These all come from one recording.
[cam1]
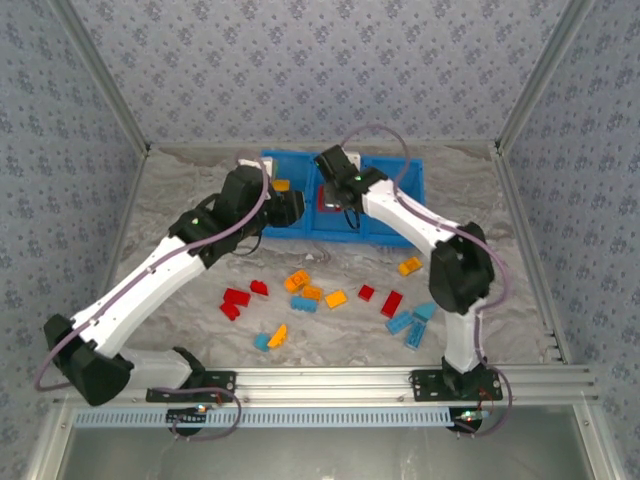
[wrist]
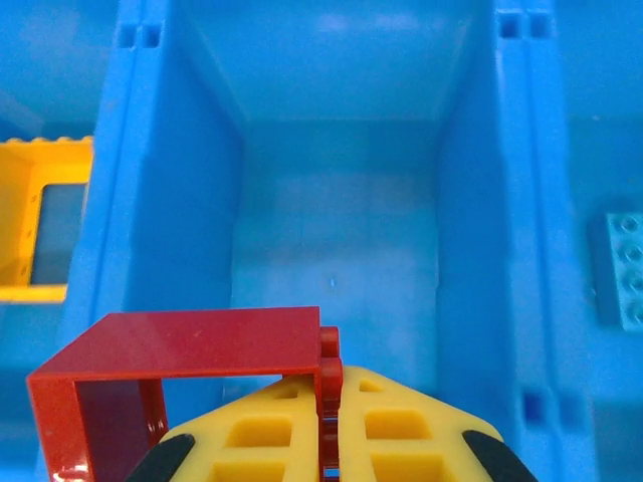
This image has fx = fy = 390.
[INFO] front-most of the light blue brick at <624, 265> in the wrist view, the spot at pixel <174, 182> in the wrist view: the spot at pixel <174, 182> in the wrist view
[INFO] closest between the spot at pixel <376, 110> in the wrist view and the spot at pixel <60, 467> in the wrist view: the spot at pixel <60, 467> in the wrist view
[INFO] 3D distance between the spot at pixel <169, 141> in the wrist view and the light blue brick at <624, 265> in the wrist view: 23.9 cm
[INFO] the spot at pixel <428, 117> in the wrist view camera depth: 24.4 cm
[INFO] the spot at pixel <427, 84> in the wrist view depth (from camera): 21.3 cm
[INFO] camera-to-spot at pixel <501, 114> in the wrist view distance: 14.3 cm
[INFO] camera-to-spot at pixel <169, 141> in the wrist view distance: 16.4 cm
